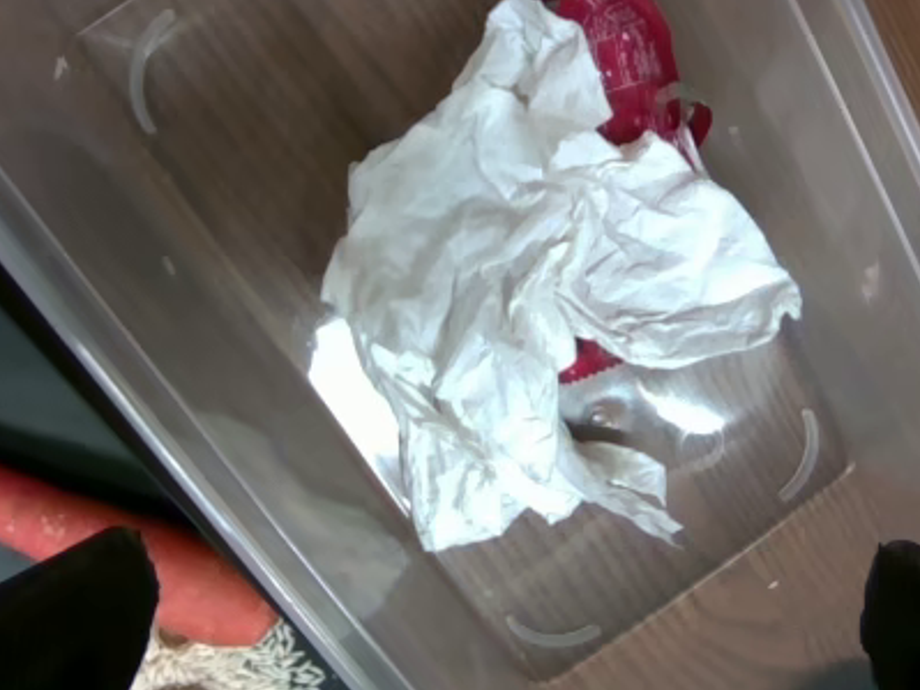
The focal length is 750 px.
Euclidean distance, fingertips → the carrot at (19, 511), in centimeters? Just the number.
20.3
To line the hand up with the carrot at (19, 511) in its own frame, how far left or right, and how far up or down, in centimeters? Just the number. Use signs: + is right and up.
[-15.1, -8.5]
